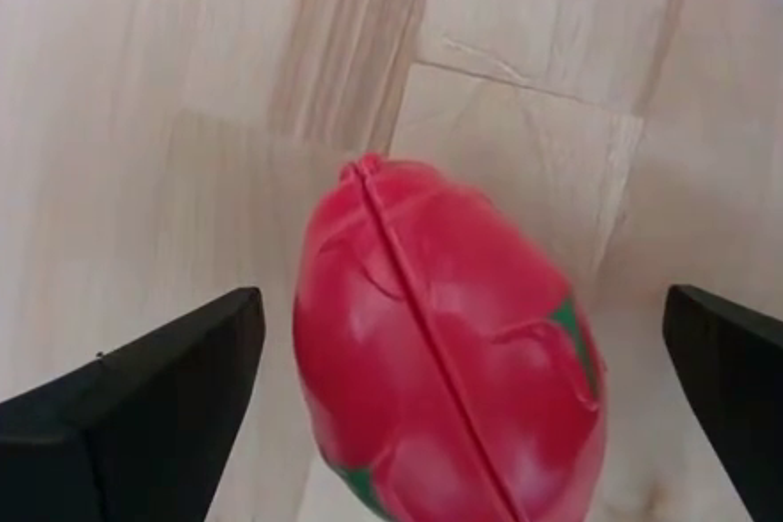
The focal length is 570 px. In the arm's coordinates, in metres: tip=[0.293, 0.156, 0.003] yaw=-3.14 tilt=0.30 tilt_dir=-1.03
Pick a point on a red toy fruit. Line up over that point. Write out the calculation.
Red toy fruit: at (450, 354)
Where the gripper would land: (461, 310)
Gap right in the image ~ 0.001 m
Gap up in the image ~ 0.004 m
Image right, in the arm's axes = (cos(yaw), sin(yaw)) = (cos(-3.14), sin(-3.14)) = (-1.000, -0.002)
Image up, in the arm's axes = (-sin(yaw), cos(yaw)) = (0.002, -1.000)
Move = gap right * image right + gap up * image up = 0.001 * (-1.000, -0.002) + 0.004 * (0.002, -1.000) = (-0.001, -0.004) m
New position = tip + move = (0.293, 0.156) + (-0.001, -0.004) = (0.292, 0.152) m
Distance to move = sqrt((-0.001)**2 + (-0.004)**2) = 0.004 m
Lined up already (within 0.02 m)? 0.004 < 0.02, so yes
